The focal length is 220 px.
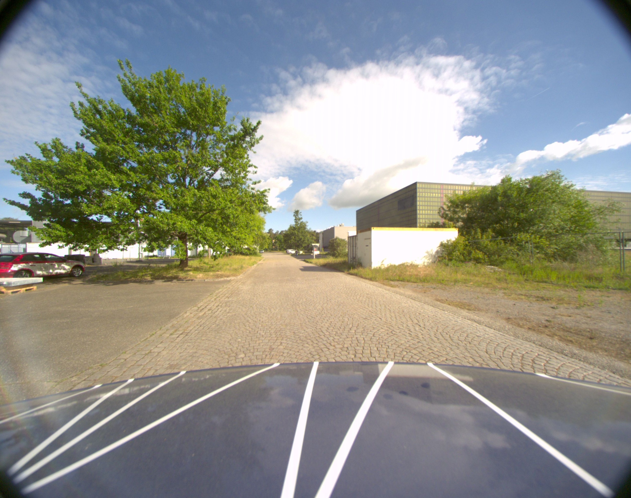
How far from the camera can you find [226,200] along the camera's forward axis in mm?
12156

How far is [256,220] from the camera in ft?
105

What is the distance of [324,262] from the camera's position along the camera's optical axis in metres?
21.1

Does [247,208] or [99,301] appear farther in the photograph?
[247,208]

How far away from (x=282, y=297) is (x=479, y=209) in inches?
688

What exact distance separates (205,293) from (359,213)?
4548cm

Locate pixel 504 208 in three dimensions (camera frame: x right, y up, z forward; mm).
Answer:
(13750, 3190, 16258)

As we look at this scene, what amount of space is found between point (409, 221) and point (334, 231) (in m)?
41.2

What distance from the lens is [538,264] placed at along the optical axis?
40.6ft

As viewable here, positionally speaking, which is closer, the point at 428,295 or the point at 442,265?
the point at 428,295

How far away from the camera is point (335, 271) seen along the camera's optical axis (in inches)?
624

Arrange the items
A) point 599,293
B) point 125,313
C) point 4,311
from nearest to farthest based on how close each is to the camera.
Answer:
point 125,313, point 4,311, point 599,293

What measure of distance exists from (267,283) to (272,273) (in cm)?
472

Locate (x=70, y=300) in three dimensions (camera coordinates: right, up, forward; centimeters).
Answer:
(-816, -163, 735)

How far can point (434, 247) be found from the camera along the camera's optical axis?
47.1 feet

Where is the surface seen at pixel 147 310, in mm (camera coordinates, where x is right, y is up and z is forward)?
(-4706, -1648, 6156)

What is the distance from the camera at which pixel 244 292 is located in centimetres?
907

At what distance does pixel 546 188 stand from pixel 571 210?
194 centimetres

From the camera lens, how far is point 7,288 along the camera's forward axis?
7.81m

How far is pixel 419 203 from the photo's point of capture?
97.5 ft

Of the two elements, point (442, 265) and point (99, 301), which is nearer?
point (99, 301)

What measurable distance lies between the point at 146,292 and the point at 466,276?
14.3 m

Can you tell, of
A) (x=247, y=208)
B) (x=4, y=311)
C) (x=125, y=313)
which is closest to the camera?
(x=125, y=313)
